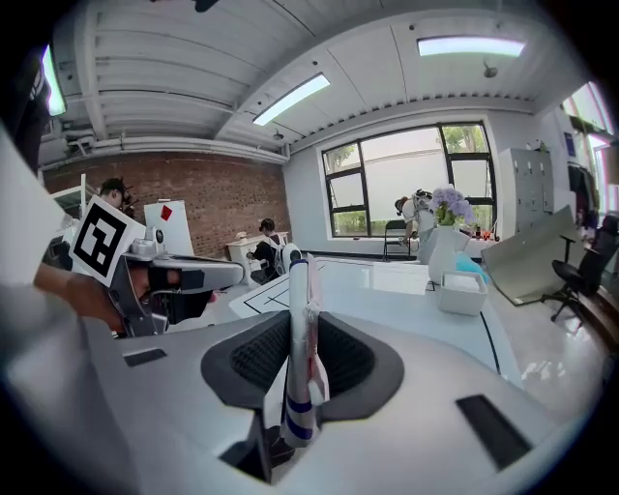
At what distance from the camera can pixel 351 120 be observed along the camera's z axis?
93.06 inches

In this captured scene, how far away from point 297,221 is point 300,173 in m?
1.271

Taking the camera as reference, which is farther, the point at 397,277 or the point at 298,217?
the point at 298,217

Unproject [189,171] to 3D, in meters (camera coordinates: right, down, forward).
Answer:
(-2.051, -1.227, 2.026)

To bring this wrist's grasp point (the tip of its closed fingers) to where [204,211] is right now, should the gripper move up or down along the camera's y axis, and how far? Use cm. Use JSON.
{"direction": "up", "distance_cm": 60.0}

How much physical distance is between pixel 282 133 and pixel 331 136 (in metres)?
1.059

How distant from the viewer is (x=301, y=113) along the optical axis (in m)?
2.137

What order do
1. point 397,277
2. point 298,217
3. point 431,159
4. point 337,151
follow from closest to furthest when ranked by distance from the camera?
point 397,277 < point 431,159 < point 337,151 < point 298,217

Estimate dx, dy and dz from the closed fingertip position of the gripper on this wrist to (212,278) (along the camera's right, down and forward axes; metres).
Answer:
(-0.099, -0.010, 0.041)

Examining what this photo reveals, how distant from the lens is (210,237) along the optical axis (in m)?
2.430

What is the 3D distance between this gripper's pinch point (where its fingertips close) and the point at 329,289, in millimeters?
452

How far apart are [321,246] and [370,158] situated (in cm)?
233.5

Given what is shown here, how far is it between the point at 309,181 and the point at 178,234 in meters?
2.924

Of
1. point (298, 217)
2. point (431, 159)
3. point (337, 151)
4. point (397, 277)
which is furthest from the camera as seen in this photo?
point (298, 217)

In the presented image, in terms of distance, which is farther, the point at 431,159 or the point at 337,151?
the point at 337,151

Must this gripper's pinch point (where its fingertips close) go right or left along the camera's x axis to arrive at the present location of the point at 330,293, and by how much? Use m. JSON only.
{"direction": "right", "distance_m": 0.093}

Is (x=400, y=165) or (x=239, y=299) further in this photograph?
(x=400, y=165)

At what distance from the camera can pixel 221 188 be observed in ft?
8.320

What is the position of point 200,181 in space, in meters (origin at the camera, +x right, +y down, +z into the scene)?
(-1.904, -1.089, 2.212)

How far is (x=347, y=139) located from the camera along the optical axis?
2.769m

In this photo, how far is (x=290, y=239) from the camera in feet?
13.527

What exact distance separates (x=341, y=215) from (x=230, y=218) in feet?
8.169

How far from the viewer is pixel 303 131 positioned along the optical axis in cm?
281.7

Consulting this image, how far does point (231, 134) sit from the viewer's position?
235.1cm

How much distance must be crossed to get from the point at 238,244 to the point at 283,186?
219.7 centimetres

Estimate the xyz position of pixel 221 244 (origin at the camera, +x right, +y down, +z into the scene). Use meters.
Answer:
(-1.634, 0.051, 2.593)

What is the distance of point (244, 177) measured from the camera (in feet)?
9.585
